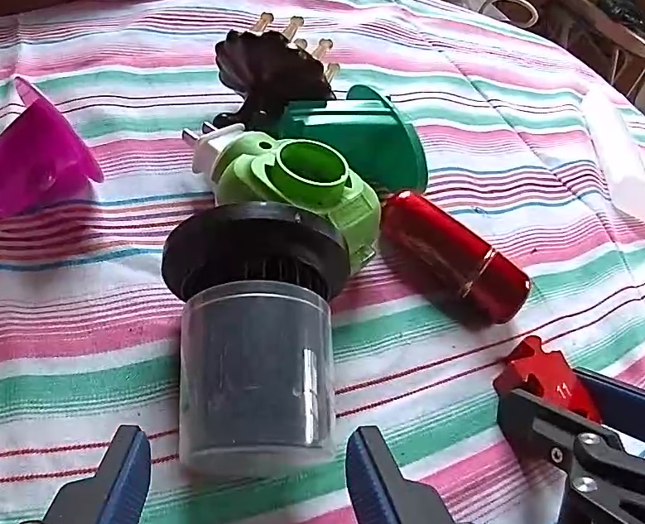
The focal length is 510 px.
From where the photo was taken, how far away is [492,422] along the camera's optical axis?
17.8 cm

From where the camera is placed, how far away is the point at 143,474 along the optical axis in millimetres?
106

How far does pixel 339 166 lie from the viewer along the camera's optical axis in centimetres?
18.8

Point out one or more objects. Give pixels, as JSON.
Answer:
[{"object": "clear canister", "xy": [257, 377]}]

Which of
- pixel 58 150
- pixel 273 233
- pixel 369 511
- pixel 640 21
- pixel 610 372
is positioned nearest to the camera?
pixel 369 511

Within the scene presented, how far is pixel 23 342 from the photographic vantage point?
14.1 centimetres

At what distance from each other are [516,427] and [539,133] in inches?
10.32

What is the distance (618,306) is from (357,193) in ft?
0.558

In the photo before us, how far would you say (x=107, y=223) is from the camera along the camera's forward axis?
7.28 inches

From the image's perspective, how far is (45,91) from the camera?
0.228m

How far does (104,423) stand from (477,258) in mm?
152

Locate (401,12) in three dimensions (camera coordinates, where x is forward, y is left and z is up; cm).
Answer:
(42.8, -7.9, 23.0)

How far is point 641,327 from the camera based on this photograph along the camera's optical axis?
0.245m

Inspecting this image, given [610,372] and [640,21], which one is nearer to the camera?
[610,372]

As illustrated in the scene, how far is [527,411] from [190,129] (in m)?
0.195

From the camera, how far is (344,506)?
0.141m

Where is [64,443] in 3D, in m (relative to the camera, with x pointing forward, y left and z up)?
(0.126, 0.073, -0.052)

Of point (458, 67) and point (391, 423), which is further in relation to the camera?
point (458, 67)
